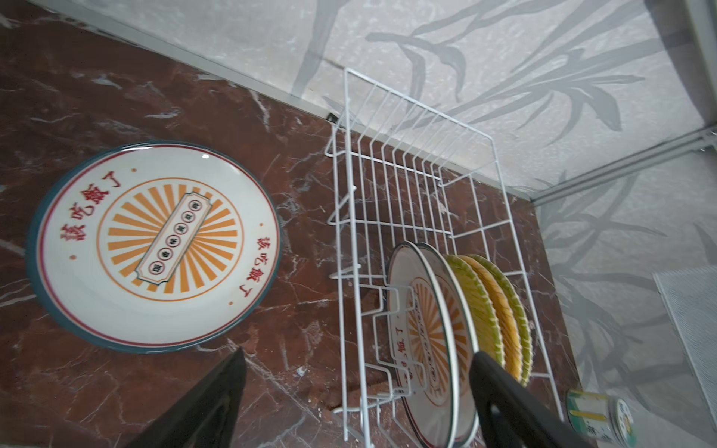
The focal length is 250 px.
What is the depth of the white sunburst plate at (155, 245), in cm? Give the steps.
Actual span ≈ 19.5 cm
Opposite edges: (145, 143), (161, 351)
Apparent span = √((161 − 145)² + (351 − 143)²) = 209 px
Distance = focal length × actual span / apparent span = 250 × 19.5 / 209 = 23.3 cm
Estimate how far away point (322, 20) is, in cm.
33.7
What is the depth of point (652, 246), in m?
0.621
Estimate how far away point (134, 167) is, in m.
0.258
